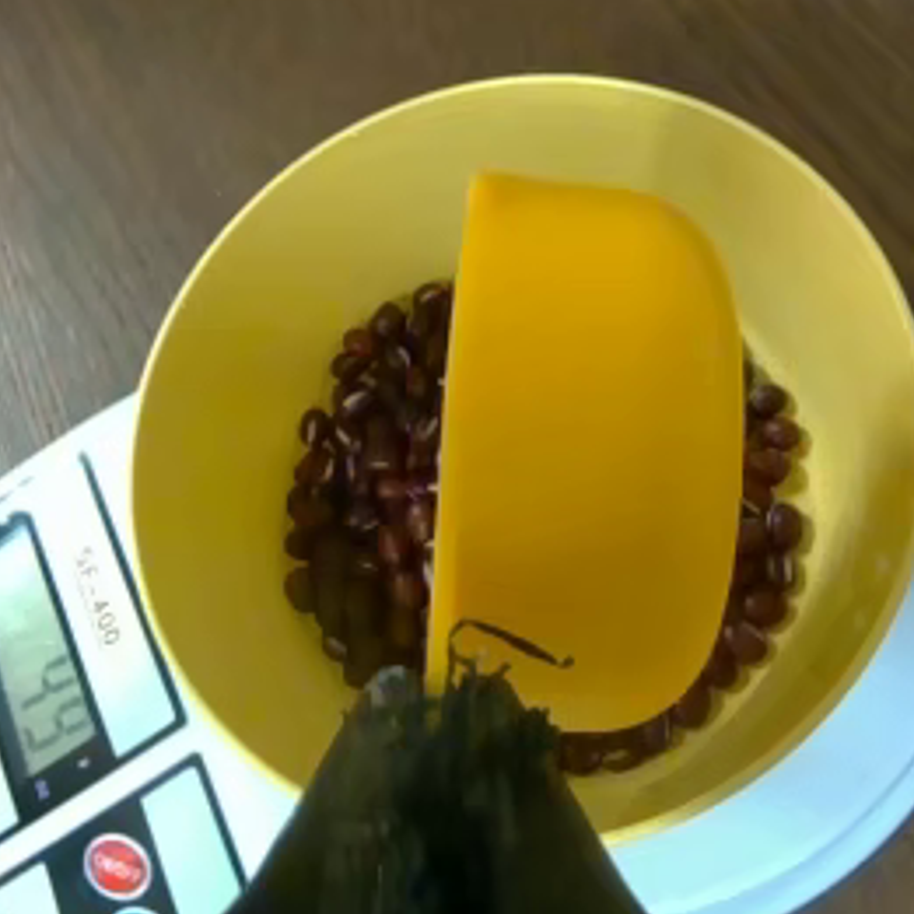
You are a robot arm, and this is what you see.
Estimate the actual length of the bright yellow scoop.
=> About 60 mm.
